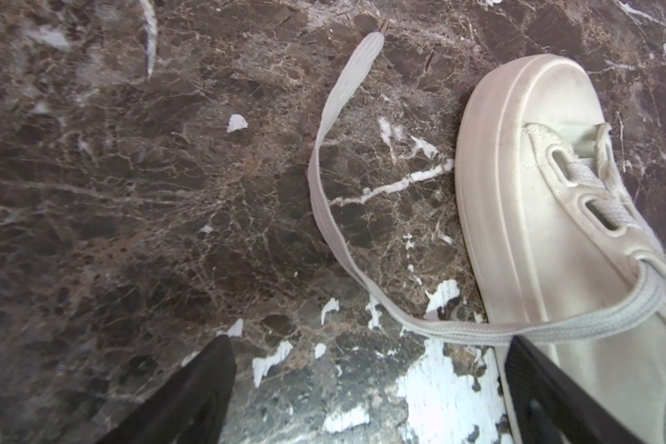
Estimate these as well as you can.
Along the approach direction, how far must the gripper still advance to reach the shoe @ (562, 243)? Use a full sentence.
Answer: The forward distance from the fingertips along the approach axis to the shoe @ (562, 243) is 2.4 inches.
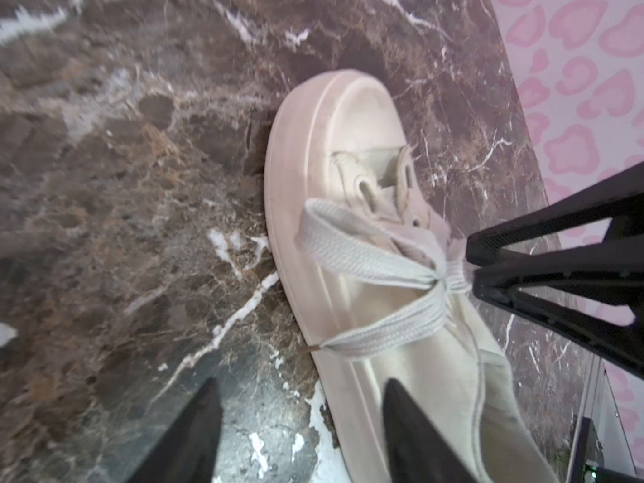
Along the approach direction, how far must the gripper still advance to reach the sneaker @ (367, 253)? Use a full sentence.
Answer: The forward distance from the fingertips along the approach axis to the sneaker @ (367, 253) is 2.1 inches.
